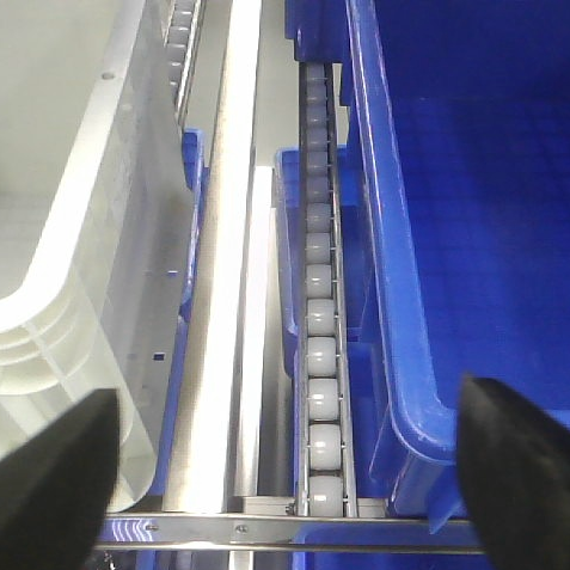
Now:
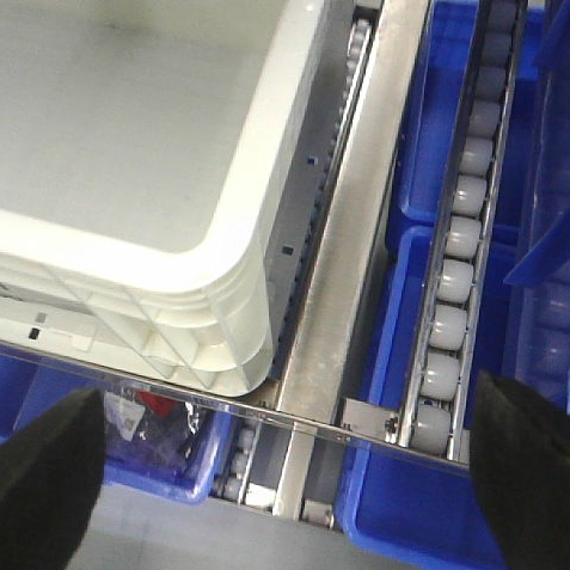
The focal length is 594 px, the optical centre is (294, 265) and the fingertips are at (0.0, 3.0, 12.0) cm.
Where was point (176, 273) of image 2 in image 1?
out of view
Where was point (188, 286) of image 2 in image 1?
[8, 327]
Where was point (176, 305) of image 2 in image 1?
[5, 357]
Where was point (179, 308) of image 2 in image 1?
[10, 363]
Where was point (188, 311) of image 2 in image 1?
[20, 366]
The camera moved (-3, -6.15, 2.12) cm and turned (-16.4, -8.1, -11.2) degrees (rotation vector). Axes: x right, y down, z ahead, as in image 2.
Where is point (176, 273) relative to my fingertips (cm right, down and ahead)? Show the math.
Match in image 1: out of view, so can't triangulate
Estimated depth ~ 18.8 cm
Right of the camera = (x - centre x) * depth / focal length = (176 - 294) * 18.8 / 594 = -3.7 cm
Down from the camera = (y - centre y) * depth / focal length = (273 - 265) * 18.8 / 594 = 0.3 cm
Offset = (right, down, depth) - fingertips = (-3.7, 0.3, 18.8) - (0.0, 3.0, 12.0) = (-3.7, -2.7, 6.8) cm
Between the fingers? no
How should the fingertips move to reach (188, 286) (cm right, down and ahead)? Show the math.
Match in image 1: (8, 327)
Lens distortion: small
With the camera's turn undone = (8, 327) rotated by (16.4, 8.1, 11.2) degrees = (110, 110)
Parallax in y = 110 - 286 = -176 px
Pixels from centre = 110 - 265 = -155 px
Depth = (focal length * move down - pixels from centre * move ahead) / parallax = (594 * (-6.15) - (-155) * 2.12) / (-176) = (-3653.1 - (-328.6)) / (-176) = -3324.5 / (-176) = 18.9 cm
Right of the camera = (x - centre x) * depth / focal length = (188 - 294) * 18.9 / 594 = -3.4 cm
Down from the camera = (y - centre y) * depth / focal length = (286 - 265) * 18.9 / 594 = 0.7 cm
Offset = (right, down, depth) - fingertips = (-3.4, 0.7, 18.9) - (0.0, 3.0, 12.0) = (-3.4, -2.3, 6.9) cm
Between the fingers? no
